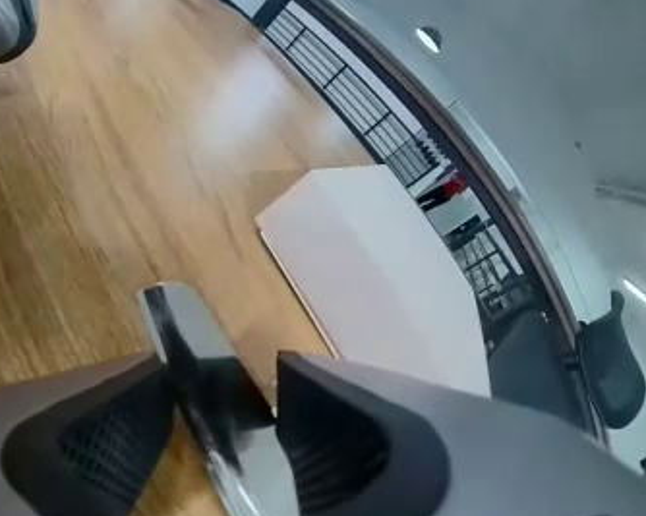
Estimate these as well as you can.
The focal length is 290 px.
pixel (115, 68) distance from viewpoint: 0.16 m.
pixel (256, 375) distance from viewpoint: 0.15 m.
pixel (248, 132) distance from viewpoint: 0.28 m.
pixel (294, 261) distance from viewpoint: 0.20 m.
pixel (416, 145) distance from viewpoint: 5.73 m.
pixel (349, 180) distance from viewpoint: 0.23 m.
